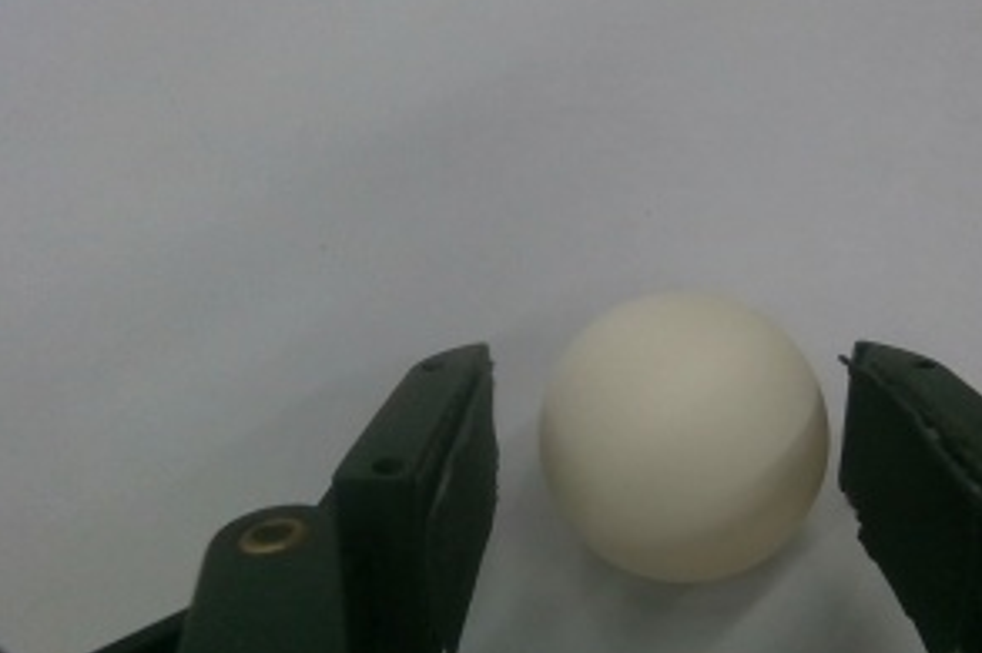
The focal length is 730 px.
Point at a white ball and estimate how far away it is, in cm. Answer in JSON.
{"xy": [685, 443], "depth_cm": 8.7}
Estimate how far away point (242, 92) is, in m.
0.151
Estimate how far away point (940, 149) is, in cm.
15.7
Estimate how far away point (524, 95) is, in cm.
15.5
